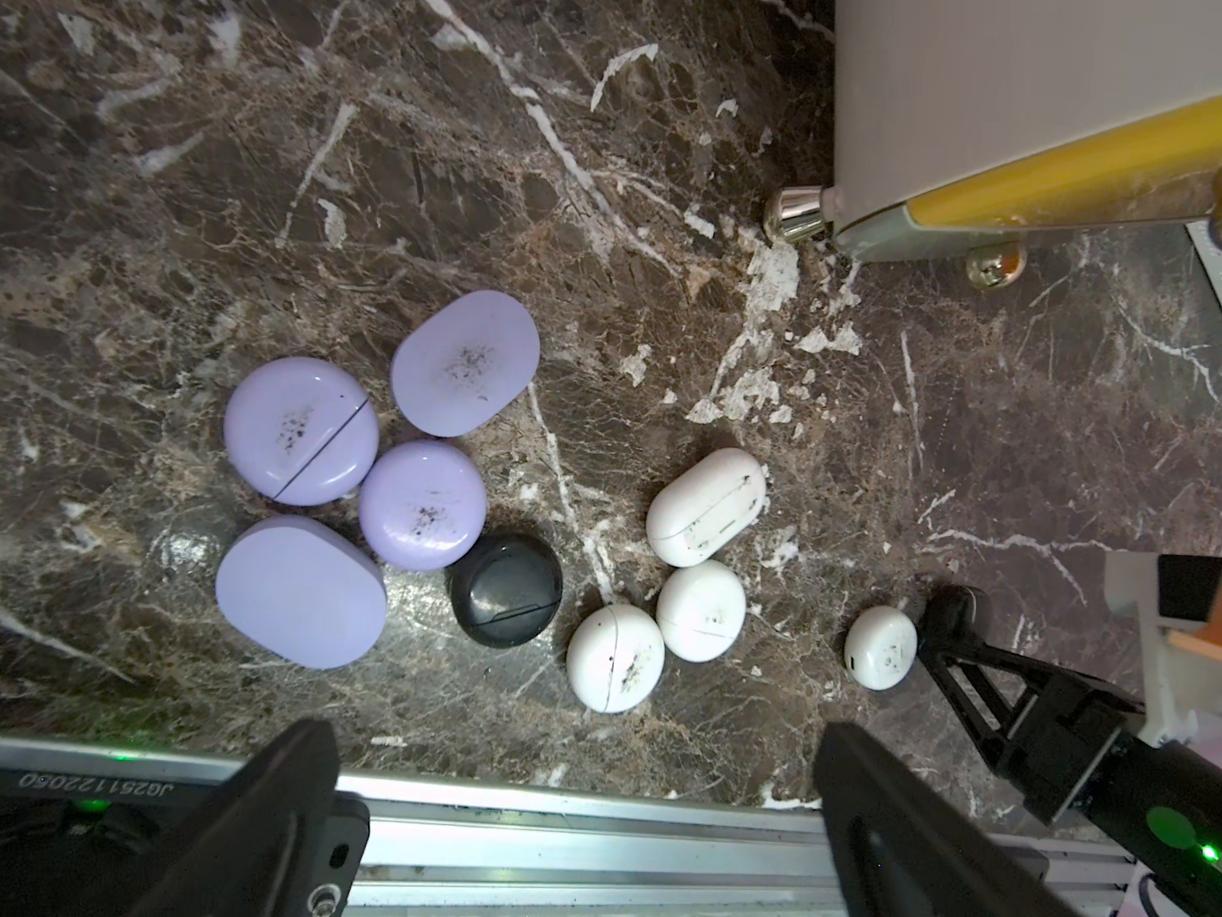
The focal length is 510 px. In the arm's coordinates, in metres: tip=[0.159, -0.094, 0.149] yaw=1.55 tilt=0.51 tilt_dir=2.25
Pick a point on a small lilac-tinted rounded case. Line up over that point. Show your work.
Small lilac-tinted rounded case: at (420, 501)
Going straight down, the gripper lands at: (455, 549)
Gap right in the picture ≈ -0.012 m
Gap up in the picture ≈ 0.020 m
Picture right, in the arm's axes = (cos(yaw), sin(yaw)) = (cos(1.55), sin(1.55)) = (0.021, 1.000)
Picture up, in the arm's axes = (-sin(yaw), cos(yaw)) = (-1.000, 0.021)
Move = gap right × picture right + gap up × picture up = -0.012 × (0.021, 1.000) + 0.020 × (-1.000, 0.021) = (-0.020, -0.012) m
Goal = tip + move = (0.159, -0.094) + (-0.020, -0.012) = (0.139, -0.106) m
Distance to move = √((-0.020)² + (-0.012)²) = 0.023 m
Lined up to begin with (within 0.02 m)? 0.023 ≥ 0.02, so no
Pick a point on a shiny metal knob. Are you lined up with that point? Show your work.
Shiny metal knob: at (996, 262)
Going straight down, the gripper lands at: (455, 549)
Gap right in the picture ≈ 0.235 m
Gap up in the picture ≈ 0.111 m
Picture right, in the arm's axes = (cos(yaw), sin(yaw)) = (cos(1.55), sin(1.55)) = (0.021, 1.000)
Picture up, in the arm's axes = (-sin(yaw), cos(yaw)) = (-1.000, 0.021)
Move = gap right × picture right + gap up × picture up = 0.235 × (0.021, 1.000) + 0.111 × (-1.000, 0.021) = (-0.106, 0.237) m
Goal = tip + move = (0.159, -0.094) + (-0.106, 0.237) = (0.053, 0.143) m
Distance to move = √((-0.106)² + 0.237²) = 0.260 m
Lined up (within 0.02 m)? 0.260 ≥ 0.02, so no
